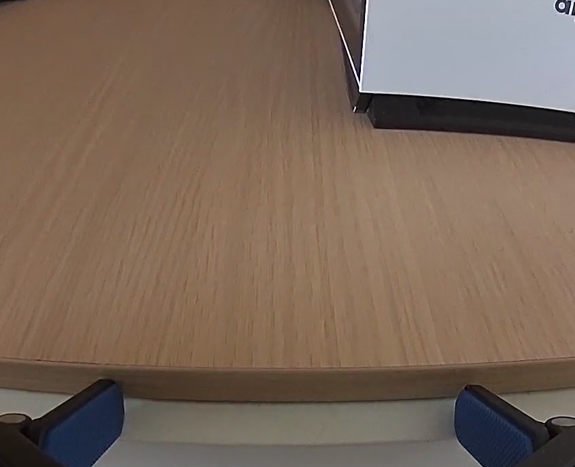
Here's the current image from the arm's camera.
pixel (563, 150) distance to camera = 20.4 cm
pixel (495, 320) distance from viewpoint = 12.6 cm
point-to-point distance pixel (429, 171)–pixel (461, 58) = 6.2 cm
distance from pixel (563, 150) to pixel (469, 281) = 11.2 cm
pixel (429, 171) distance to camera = 17.7 cm
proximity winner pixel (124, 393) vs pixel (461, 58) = Pixel (124, 393)
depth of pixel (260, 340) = 12.1 cm
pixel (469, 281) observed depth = 13.7 cm
